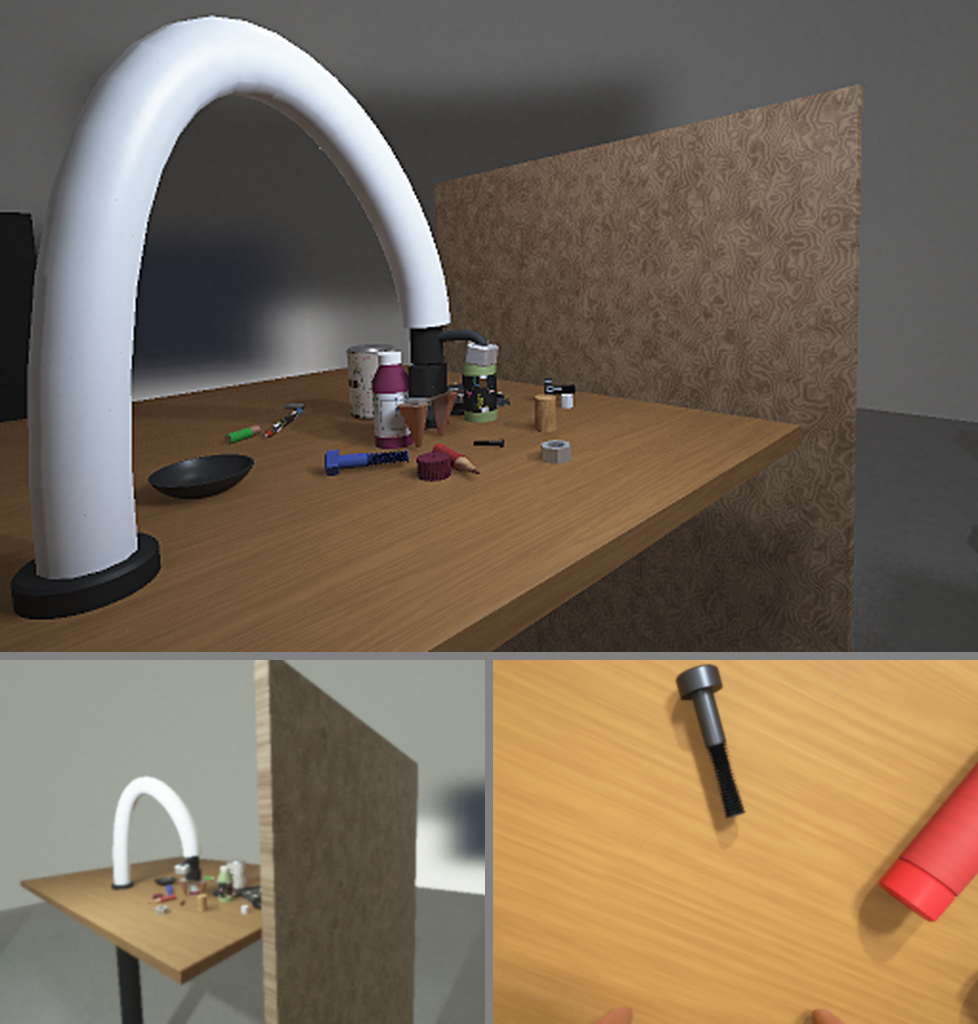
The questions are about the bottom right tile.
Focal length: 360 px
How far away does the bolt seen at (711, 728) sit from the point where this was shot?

0.091 m

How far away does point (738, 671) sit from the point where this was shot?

0.097 m

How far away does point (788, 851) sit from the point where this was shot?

0.107 m

